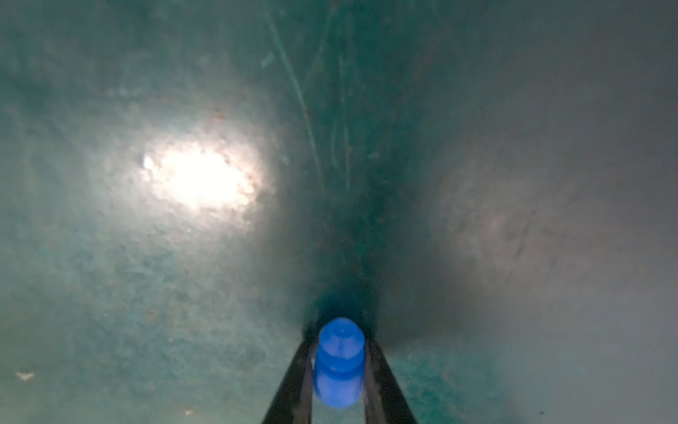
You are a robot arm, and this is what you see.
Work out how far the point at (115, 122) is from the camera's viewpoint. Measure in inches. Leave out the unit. 2.3
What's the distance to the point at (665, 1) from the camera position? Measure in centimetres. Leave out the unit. 4.7
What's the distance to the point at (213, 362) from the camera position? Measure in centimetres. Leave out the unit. 10.3
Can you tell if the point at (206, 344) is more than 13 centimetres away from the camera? No.
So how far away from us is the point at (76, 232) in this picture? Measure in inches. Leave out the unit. 2.9
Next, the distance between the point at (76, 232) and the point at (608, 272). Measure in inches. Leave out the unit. 5.6
